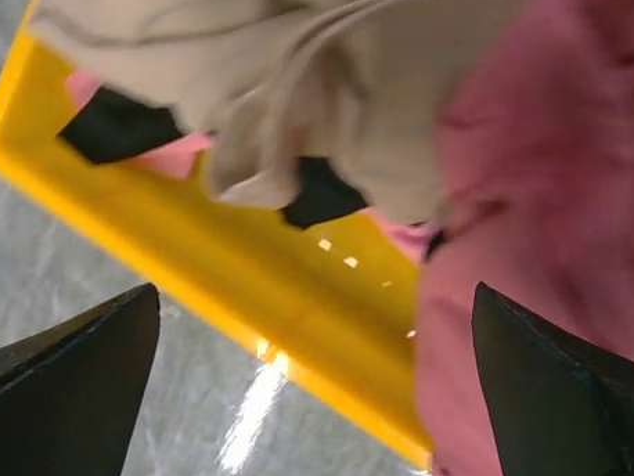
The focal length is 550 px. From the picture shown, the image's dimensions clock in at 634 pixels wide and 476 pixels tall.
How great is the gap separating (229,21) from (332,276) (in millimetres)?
157

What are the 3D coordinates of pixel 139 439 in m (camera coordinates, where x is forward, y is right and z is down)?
(0.354, -0.115, 0.130)

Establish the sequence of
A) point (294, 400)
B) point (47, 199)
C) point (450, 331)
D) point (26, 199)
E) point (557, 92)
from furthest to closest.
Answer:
1. point (26, 199)
2. point (294, 400)
3. point (47, 199)
4. point (450, 331)
5. point (557, 92)

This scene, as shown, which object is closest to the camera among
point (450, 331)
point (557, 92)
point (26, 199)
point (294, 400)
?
point (557, 92)

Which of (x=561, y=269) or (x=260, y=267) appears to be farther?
(x=260, y=267)

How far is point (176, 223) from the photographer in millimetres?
294

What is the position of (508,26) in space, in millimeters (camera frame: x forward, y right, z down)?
(152, 54, -60)

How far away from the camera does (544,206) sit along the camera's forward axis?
6.15 inches

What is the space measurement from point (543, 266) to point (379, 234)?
0.133 metres

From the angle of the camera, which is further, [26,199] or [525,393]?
[26,199]

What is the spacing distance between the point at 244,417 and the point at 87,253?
0.461ft

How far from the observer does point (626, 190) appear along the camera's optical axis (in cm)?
14.6

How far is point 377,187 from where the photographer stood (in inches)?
8.87

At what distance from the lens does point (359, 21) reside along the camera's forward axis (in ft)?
0.518

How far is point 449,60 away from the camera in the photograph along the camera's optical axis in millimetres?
166

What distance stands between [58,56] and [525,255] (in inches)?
9.52

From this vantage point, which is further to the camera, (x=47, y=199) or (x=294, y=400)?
(x=294, y=400)

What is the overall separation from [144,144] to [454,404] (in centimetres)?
19.8

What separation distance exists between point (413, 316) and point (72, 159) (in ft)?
0.658

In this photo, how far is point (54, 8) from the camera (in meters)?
0.214

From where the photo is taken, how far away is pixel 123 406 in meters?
0.127

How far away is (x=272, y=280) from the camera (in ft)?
0.947

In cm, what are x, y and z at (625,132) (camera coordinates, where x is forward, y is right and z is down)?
(14.2, 8.2, -2.8)
